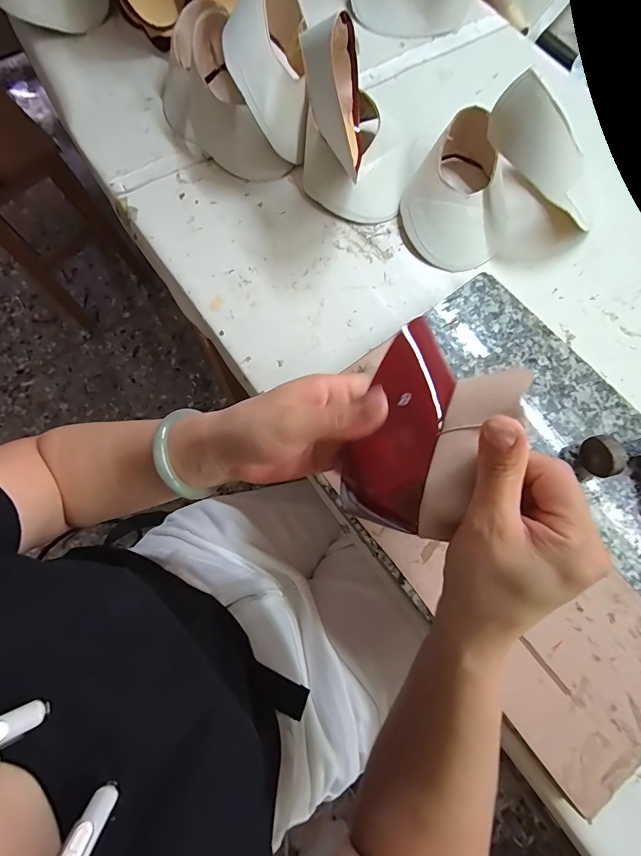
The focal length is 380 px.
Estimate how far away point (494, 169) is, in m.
0.350
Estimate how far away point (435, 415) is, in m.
0.200
